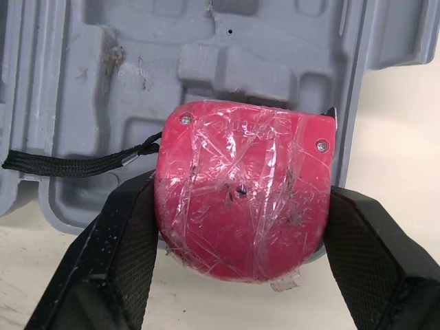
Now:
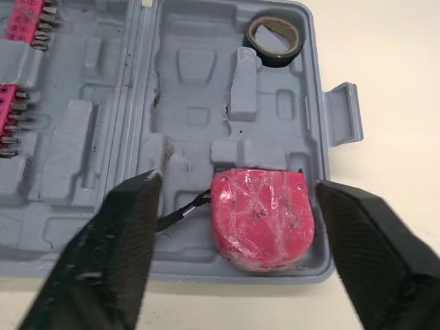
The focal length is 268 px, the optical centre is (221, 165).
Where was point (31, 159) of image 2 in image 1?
out of view
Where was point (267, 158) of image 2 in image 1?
[261, 80]
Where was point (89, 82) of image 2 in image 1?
out of view
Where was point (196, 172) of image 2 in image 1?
[156, 93]
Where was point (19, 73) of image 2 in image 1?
out of view
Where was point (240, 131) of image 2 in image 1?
[230, 31]
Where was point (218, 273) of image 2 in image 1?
hidden
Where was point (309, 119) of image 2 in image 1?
[346, 18]
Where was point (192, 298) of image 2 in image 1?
hidden
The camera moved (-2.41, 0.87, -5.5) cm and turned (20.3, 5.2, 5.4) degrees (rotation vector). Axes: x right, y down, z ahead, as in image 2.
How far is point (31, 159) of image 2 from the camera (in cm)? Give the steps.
Same point in image 1: out of view, so can't triangulate
Estimated depth ≈ 15.7 cm
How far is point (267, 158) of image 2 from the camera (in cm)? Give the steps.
Same point in image 1: (261, 80)
Lens distortion: small
Corrected for the turn = (261, 80) rotated by (-20.3, -5.2, -5.4) degrees = (232, 176)
Shift in x = 232 - 267 = -35 px
Pixels from centre = 232 - 221 = 11 px
Depth = (focal length * move right - pixels from centre * move ahead) / shift = (268 * (-2.41) - 11 * (-5.5)) / (-35) = (-645.88 - (-60.5)) / (-35) = -585.38 / (-35) = 16.7 cm
